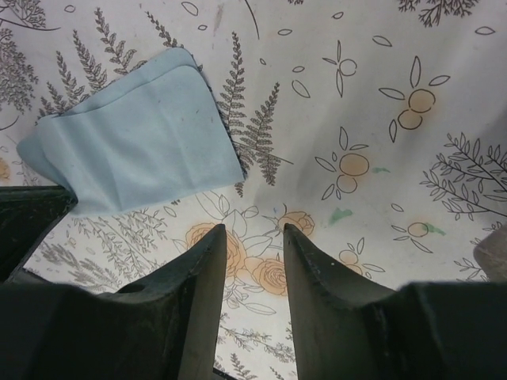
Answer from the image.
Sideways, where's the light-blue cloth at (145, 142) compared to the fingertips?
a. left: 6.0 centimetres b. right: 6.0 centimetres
a.
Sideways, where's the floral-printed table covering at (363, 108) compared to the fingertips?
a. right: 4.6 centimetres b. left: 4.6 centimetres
a.
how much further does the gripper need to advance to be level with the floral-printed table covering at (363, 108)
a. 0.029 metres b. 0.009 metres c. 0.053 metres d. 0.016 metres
a.
